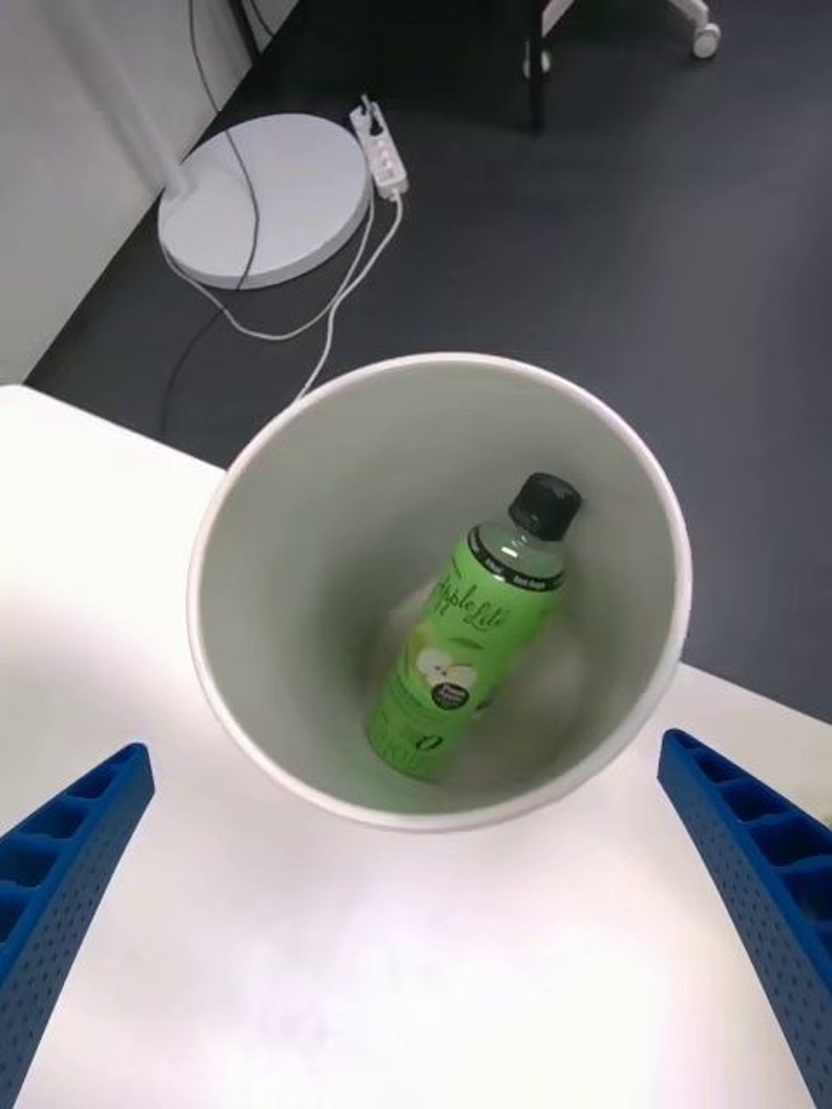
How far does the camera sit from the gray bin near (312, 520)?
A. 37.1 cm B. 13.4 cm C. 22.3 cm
A.
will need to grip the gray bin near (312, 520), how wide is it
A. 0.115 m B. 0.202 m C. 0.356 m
B.
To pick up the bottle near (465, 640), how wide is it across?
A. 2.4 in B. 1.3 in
A.
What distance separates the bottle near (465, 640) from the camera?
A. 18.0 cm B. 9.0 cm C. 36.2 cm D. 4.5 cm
C.
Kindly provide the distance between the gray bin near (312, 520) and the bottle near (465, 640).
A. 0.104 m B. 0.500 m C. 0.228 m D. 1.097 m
A.
